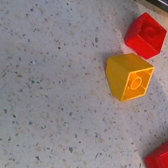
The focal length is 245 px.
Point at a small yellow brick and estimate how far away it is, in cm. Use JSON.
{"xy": [129, 77], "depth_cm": 20.9}
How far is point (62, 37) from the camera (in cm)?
21.3
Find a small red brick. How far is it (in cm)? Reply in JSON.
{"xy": [146, 34], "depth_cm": 23.7}
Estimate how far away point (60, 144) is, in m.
0.192
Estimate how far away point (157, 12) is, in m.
0.287
